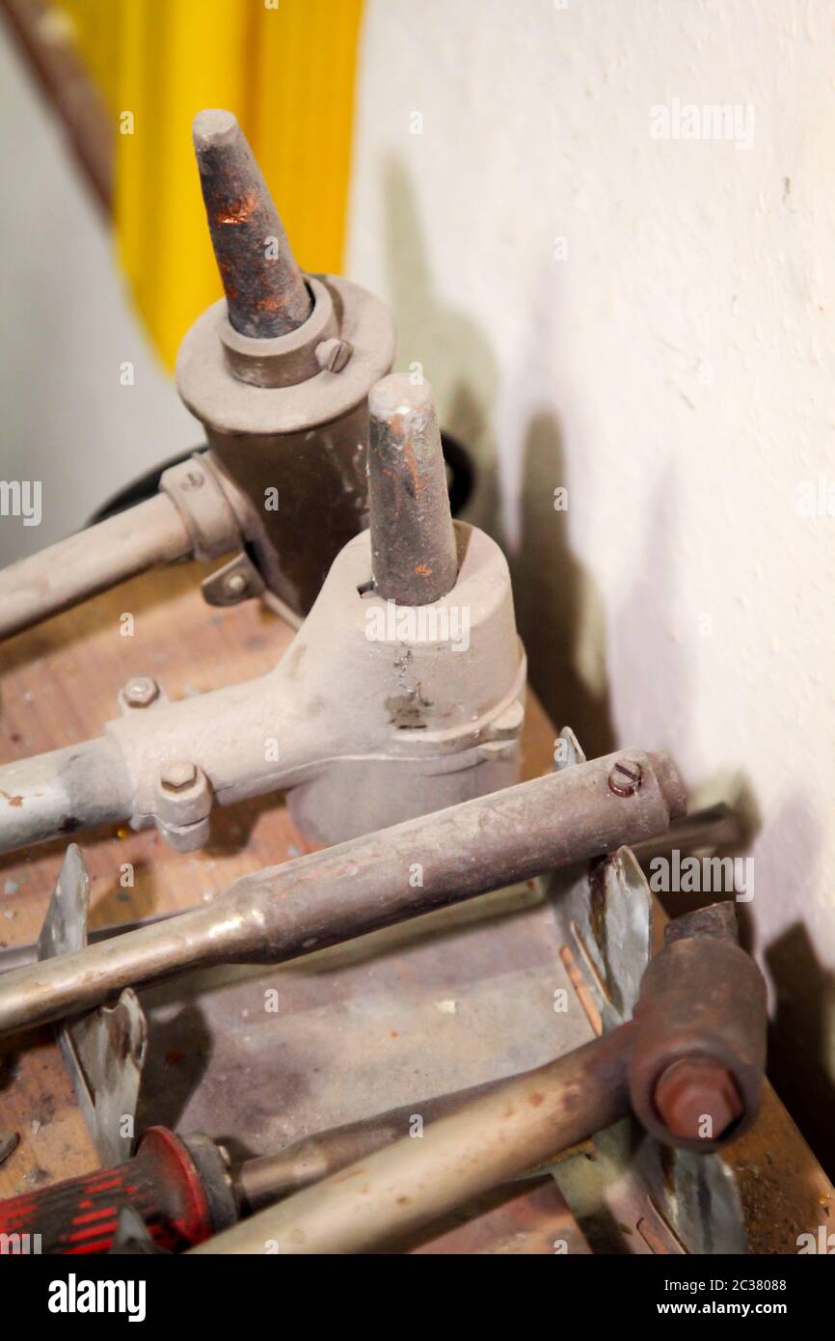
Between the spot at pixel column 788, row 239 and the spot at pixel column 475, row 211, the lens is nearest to the spot at pixel column 788, row 239.
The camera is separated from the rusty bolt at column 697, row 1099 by 0.54 m.
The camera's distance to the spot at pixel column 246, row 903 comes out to 0.59 m.
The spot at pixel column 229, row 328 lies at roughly 0.68 m from the camera.
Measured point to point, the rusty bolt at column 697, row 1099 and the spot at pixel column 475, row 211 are 0.38 m apart.
